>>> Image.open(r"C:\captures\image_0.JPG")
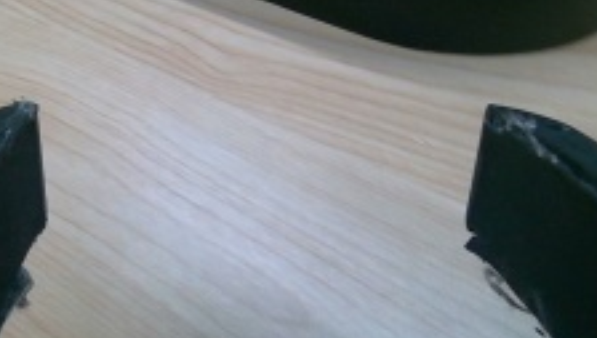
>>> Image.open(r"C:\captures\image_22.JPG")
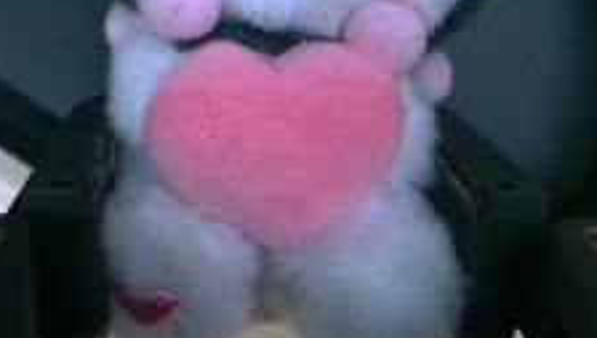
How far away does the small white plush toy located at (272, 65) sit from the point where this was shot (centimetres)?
6.5 centimeters
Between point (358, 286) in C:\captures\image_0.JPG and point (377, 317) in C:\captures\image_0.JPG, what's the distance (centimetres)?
0.8 centimeters
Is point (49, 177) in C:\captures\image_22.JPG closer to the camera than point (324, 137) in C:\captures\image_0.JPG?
yes
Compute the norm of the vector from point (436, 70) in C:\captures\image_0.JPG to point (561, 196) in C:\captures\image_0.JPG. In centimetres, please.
10.8 centimeters
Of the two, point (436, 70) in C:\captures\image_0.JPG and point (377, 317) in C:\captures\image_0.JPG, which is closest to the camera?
point (377, 317) in C:\captures\image_0.JPG
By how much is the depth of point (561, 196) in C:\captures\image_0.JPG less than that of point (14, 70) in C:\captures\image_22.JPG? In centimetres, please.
7.3 centimeters
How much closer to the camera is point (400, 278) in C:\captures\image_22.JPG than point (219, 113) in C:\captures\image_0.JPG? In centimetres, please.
9.8 centimeters
